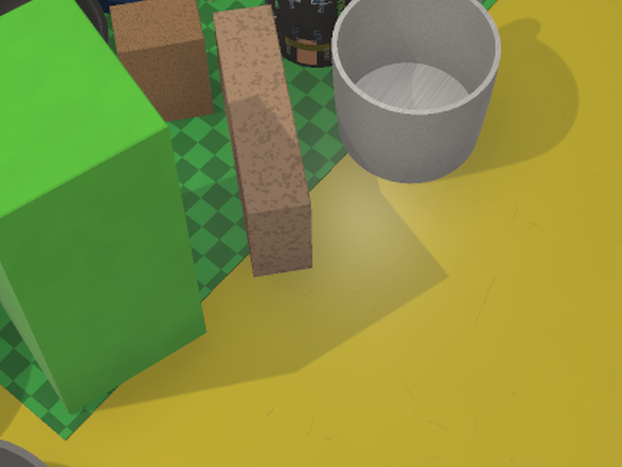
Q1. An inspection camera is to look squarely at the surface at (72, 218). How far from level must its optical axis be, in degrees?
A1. 0

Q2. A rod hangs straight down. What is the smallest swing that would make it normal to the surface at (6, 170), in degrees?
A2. 0

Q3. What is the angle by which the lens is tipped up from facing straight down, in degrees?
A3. 29

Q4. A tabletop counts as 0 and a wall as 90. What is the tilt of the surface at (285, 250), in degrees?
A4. 90

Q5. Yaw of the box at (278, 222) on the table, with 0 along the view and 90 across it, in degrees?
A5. 9

